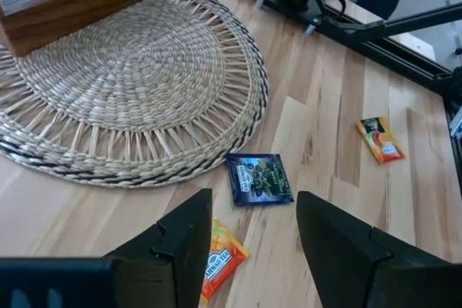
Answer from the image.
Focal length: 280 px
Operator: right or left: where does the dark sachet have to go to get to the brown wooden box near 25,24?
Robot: left
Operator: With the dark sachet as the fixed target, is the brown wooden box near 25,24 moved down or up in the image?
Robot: down
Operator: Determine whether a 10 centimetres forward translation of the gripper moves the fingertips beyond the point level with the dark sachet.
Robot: no
